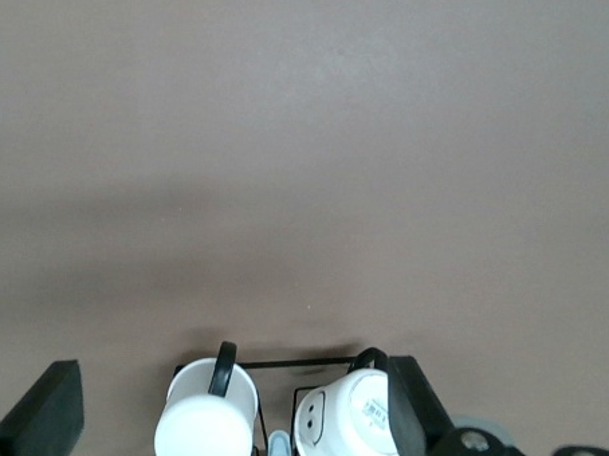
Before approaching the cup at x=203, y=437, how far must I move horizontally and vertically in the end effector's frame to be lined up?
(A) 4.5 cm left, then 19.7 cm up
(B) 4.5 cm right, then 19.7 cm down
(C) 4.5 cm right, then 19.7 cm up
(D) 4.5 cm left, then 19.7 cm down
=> (D) 4.5 cm left, then 19.7 cm down
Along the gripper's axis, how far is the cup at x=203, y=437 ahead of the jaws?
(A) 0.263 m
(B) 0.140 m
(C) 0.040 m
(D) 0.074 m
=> (A) 0.263 m
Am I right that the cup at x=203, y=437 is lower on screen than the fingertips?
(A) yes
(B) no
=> (A) yes
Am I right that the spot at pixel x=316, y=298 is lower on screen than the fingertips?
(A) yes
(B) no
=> (B) no
